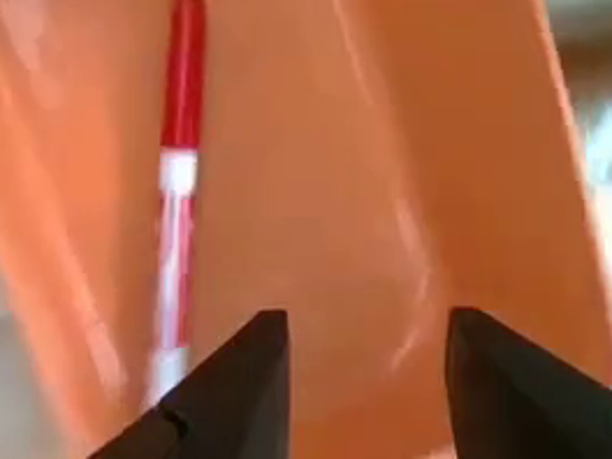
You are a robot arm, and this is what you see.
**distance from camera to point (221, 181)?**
It's roughly 235 mm from the lens.

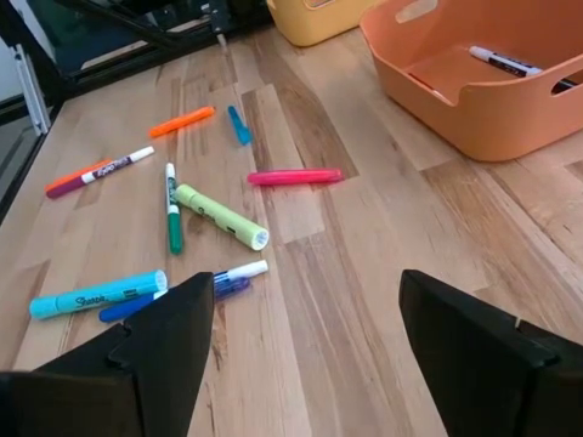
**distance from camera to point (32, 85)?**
It's roughly 638 mm from the lens.

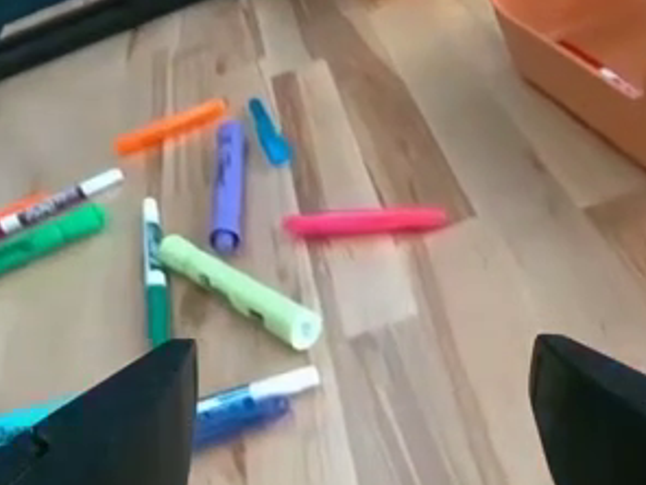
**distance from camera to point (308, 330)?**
It's roughly 327 mm from the lens.

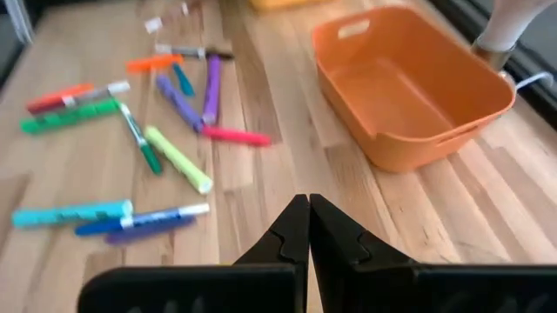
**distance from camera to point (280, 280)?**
It's roughly 36 mm from the lens.

